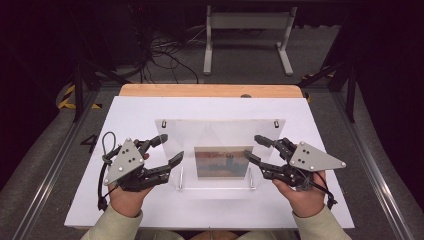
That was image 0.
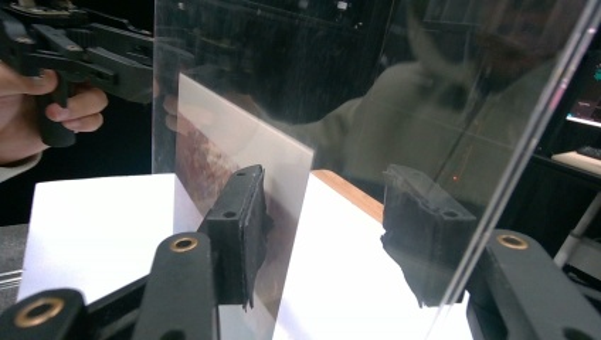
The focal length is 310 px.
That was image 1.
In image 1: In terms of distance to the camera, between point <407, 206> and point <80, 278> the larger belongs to point <80, 278>.
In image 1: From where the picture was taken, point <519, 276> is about 2 in away.
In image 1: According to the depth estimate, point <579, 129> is 53 in from the camera.
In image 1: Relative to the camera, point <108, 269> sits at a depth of 13 in.
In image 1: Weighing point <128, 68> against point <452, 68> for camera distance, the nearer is point <452, 68>.
